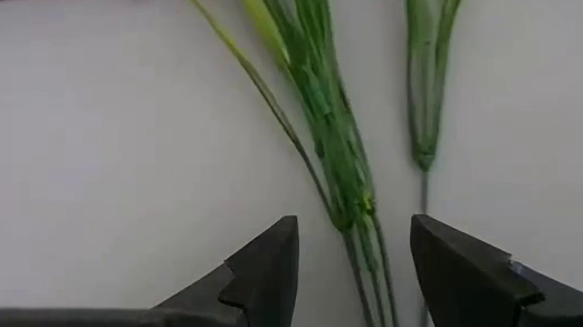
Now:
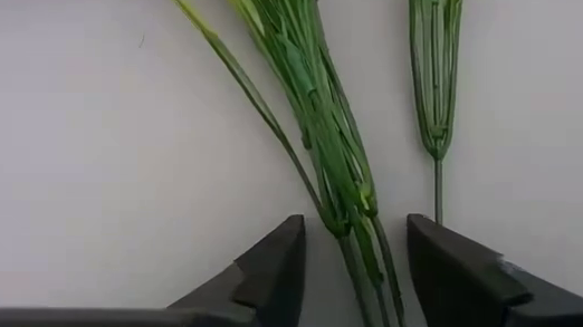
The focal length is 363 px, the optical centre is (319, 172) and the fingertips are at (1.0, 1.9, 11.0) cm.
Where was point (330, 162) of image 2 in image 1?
[339, 170]
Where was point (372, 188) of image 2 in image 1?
[373, 191]
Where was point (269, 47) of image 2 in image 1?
[294, 75]
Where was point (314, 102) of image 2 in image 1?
[329, 121]
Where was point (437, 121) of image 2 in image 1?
[426, 138]
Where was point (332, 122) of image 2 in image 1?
[343, 137]
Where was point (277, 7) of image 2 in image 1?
[302, 41]
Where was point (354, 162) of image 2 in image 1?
[359, 169]
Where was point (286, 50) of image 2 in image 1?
[309, 79]
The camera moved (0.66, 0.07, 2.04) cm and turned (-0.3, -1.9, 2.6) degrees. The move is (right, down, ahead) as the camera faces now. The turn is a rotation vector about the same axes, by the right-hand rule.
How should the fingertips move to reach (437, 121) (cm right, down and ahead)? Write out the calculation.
In image 1: (426, 138)
Lens distortion: small
Corrected for the turn = (426, 138) rotated by (0.3, 1.9, -2.6) degrees = (438, 131)
Shift in y = 131 - 121 = 10 px
Pixels from centre = 131 - 172 = -41 px
Depth = (focal length × move down - pixels from centre × move ahead) / shift = (363 × 0.07 - (-41) × 2.04) / 10 = (25.41 - (-83.64)) / 10 = 109.05 / 10 = 10.9 cm
Right of the camera = (x - centre x) × depth / focal length = (437 - 319) × 10.9 / 363 = 3.5 cm
Down from the camera = (y - centre y) × depth / focal length = (121 - 172) × 10.9 / 363 = -1.5 cm
From the fingertips = (right, down, depth) - fingertips = (3.5, -1.5, 10.9) - (1.0, 1.9, 11.0) = (2.5, -3.4, -0.1) cm
Between the fingers? no
